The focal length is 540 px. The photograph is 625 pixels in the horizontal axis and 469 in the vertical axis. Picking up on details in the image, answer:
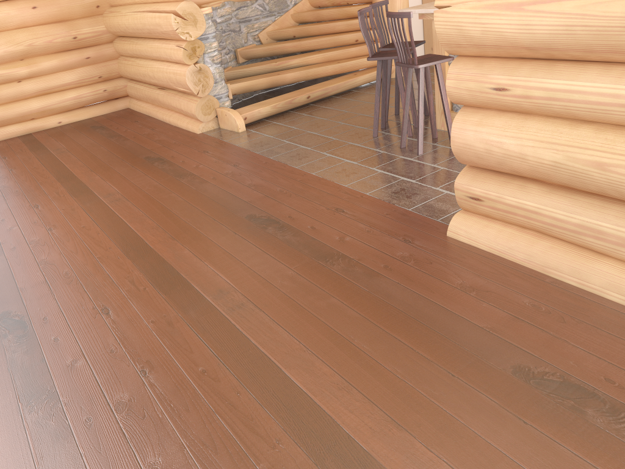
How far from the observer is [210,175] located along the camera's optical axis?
18.6 ft

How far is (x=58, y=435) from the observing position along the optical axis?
258 centimetres

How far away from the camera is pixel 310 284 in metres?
3.46

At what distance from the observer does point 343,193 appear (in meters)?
4.71

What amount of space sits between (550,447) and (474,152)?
6.07 ft

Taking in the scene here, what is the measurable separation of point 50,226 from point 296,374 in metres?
3.37

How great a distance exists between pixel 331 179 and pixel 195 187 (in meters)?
1.38

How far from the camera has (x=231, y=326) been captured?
3.18 m

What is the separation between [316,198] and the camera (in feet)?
15.5

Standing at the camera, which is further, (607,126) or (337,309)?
(337,309)

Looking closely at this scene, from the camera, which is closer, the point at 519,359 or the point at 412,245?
the point at 519,359

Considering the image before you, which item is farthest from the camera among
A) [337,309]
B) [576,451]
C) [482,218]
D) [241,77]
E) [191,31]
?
[241,77]

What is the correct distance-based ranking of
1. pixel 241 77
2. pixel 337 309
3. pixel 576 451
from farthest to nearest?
pixel 241 77 > pixel 337 309 > pixel 576 451

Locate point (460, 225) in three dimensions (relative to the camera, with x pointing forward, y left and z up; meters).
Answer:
(3.70, -1.01, 0.06)

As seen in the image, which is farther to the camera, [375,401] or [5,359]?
[5,359]

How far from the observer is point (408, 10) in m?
5.49

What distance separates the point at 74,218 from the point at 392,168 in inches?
120

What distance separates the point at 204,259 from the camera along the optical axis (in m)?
3.99

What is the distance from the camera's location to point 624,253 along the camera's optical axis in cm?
283

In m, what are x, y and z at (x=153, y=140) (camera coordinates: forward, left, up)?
(7.29, 2.14, 1.26)

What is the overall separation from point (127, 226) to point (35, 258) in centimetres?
77

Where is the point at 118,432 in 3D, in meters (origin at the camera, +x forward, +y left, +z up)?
(2.54, 0.91, -0.93)

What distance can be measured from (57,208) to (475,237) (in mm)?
4099
